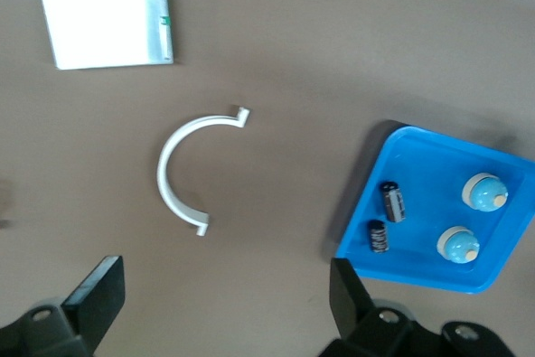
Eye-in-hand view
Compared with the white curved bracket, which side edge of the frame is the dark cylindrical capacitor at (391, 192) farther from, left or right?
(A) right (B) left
B
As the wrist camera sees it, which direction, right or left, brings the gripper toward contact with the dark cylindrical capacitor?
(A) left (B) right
B
